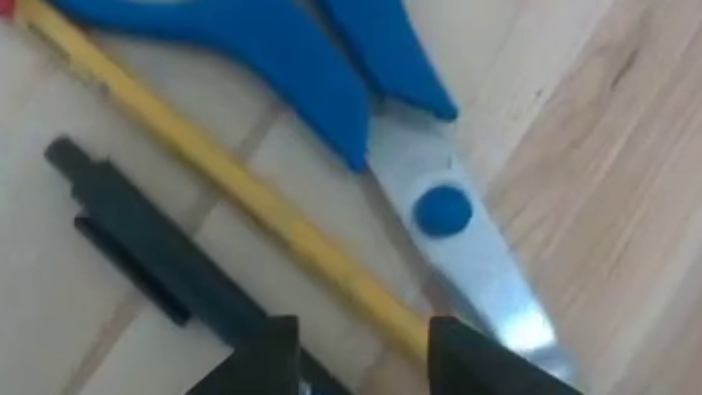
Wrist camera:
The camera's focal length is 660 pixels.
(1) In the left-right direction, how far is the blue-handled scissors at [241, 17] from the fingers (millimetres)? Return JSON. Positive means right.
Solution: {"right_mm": -23}
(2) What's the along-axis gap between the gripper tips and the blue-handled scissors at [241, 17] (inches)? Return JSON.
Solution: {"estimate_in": 1.5}
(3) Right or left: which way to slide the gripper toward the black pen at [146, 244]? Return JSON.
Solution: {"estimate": "left"}
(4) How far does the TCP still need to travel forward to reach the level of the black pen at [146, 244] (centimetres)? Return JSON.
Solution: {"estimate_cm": 2.0}
